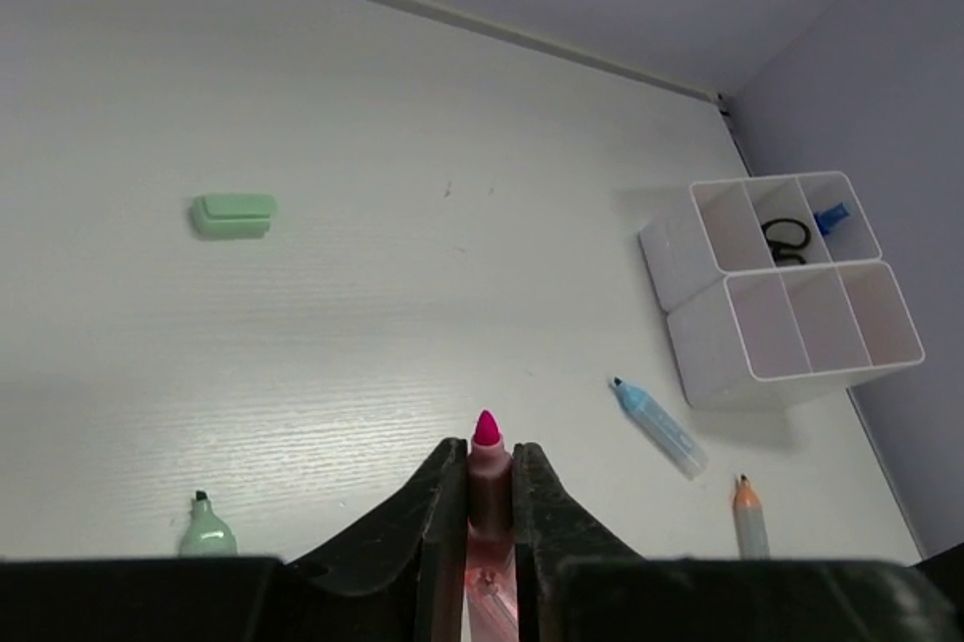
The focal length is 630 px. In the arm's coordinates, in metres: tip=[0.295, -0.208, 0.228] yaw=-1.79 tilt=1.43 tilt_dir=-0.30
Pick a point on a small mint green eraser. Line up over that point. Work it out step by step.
Small mint green eraser: pixel (221, 216)
Spot straight below the gripper: (282, 602)
Offset right in the image ≈ -0.077 m
Offset up in the image ≈ 0.201 m
Image right, in the arm's axes = (cos(yaw), sin(yaw)) = (cos(-1.79), sin(-1.79)) = (-0.217, -0.976)
Image up, in the arm's axes = (-sin(yaw), cos(yaw)) = (0.976, -0.217)
Move = offset right × image right + offset up × image up = -0.077 × (-0.217, -0.976) + 0.201 × (0.976, -0.217) = (0.213, 0.032) m
New position = tip + move = (0.295, -0.208) + (0.213, 0.032) = (0.508, -0.176) m
Distance to move = √(0.213² + 0.032²) = 0.215 m
Lined up already (within 0.02 m)? 0.215 ≥ 0.02, so no
